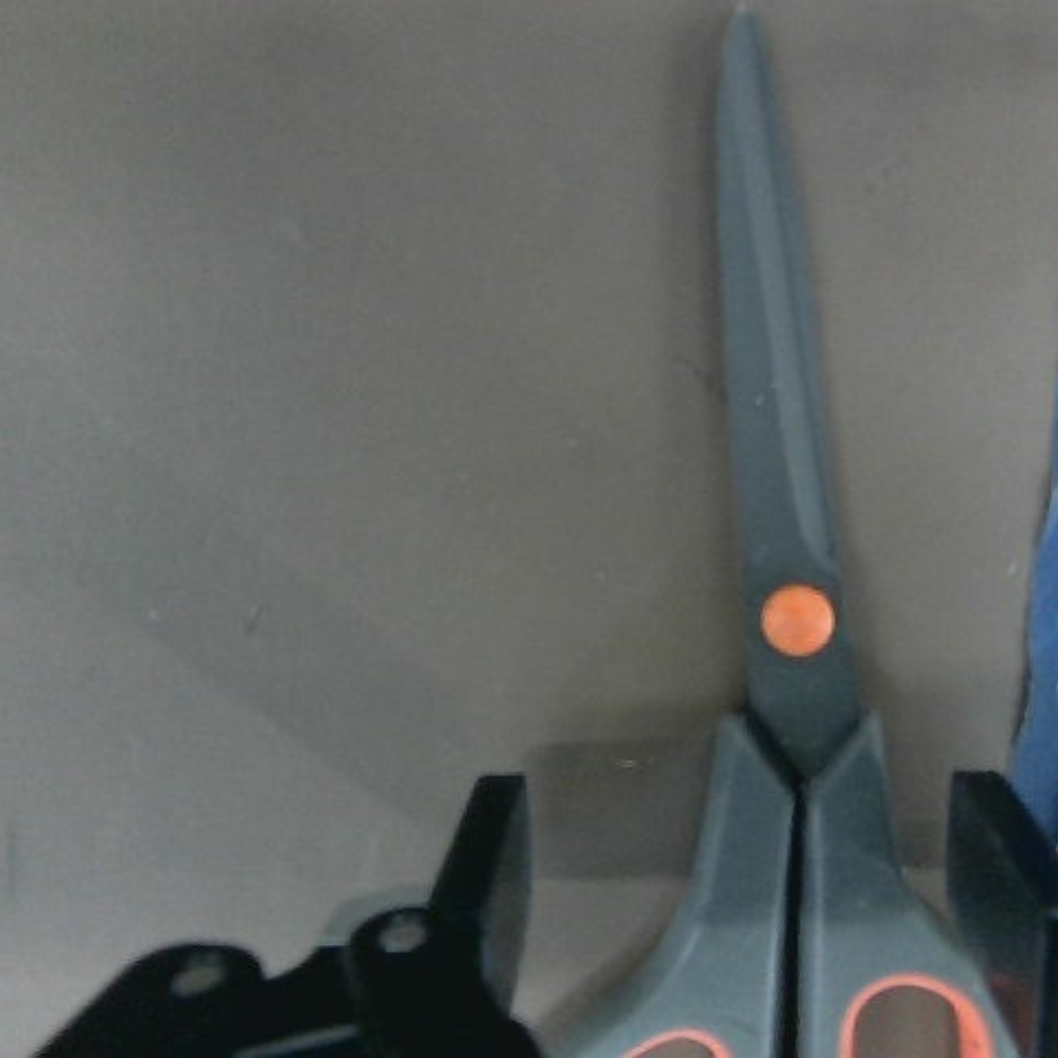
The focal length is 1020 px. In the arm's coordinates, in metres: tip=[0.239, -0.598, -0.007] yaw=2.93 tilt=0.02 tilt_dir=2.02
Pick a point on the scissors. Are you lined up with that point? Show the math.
Scissors: pixel (799, 926)
Spot straight below the gripper: (735, 898)
Error right in the picture ≈ 0.009 m
Error up in the picture ≈ 0.002 m
Picture right, in the arm's axes = (cos(yaw), sin(yaw)) = (cos(2.93), sin(2.93)) = (-0.978, 0.210)
Picture up, in the arm's axes = (-sin(yaw), cos(yaw)) = (-0.210, -0.978)
Move = error right × picture right + error up × picture up = 0.009 × (-0.978, 0.210) + 0.002 × (-0.210, -0.978) = (-0.009, 0.000) m
New position = tip + move = (0.239, -0.598) + (-0.009, 0.000) = (0.230, -0.598) m
Distance to move = √((-0.009)² + 0.000²) = 0.009 m
Lined up (within 0.02 m)? 0.009 < 0.02, so yes
